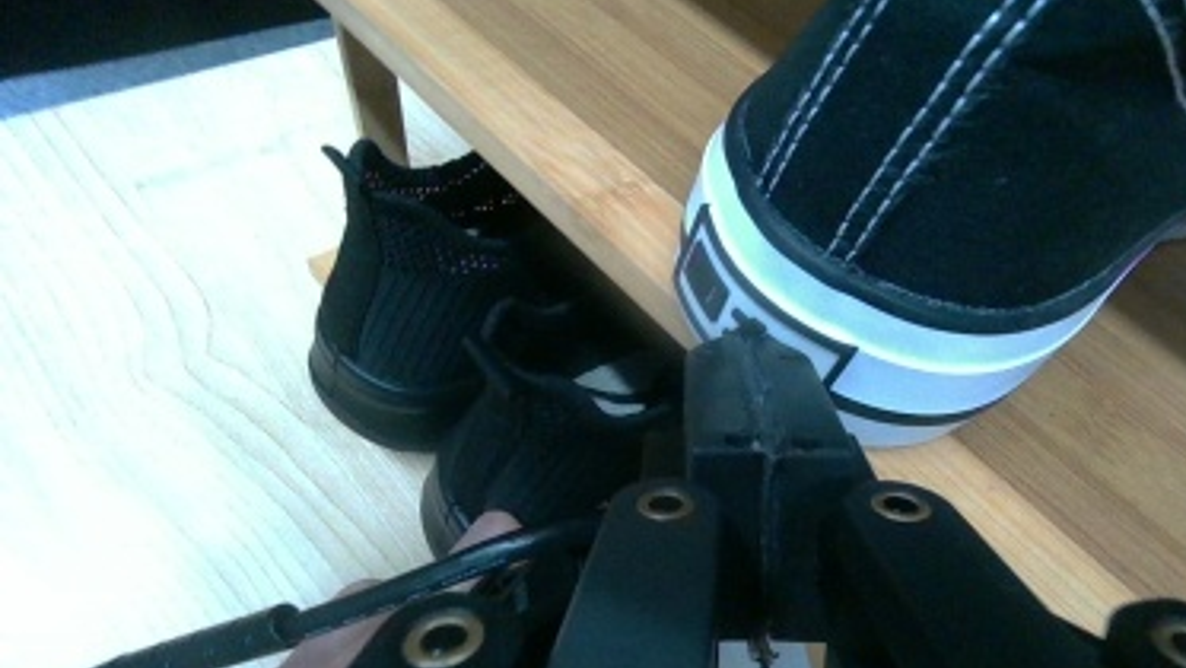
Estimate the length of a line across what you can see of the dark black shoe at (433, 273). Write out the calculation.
Physical span: about 11.1 cm
Edges: (420, 445), (442, 166)
Apparent span = sqrt((442 - 420)^2 + (445 - 166)^2) = 280 px
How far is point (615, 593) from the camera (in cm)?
6.1
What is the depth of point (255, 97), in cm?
41.5
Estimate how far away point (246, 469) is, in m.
0.287
